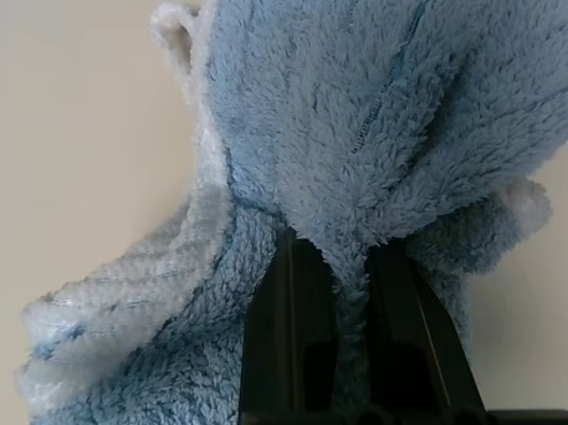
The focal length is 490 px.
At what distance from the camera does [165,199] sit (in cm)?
18.7

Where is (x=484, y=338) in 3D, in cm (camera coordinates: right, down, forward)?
(7.6, 4.8, 18.1)

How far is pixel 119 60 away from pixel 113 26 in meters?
0.01

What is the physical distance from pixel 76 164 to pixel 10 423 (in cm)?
10.3

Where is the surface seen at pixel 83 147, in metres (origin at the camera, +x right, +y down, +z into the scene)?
(-0.076, -0.025, 0.191)

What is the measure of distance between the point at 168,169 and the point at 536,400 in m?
0.17

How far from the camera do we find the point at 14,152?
0.637 feet

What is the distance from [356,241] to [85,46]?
14.4cm

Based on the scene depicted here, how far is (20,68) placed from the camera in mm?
194

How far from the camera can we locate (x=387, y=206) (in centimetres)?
10.9

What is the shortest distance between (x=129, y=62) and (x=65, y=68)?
0.03 m

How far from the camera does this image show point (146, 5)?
0.629 ft

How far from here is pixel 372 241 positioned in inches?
4.33

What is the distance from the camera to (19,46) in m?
0.19

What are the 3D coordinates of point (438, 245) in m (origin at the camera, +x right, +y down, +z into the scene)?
(0.038, 0.008, 0.118)

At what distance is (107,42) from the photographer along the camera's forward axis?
193 mm

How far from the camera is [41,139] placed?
193 mm
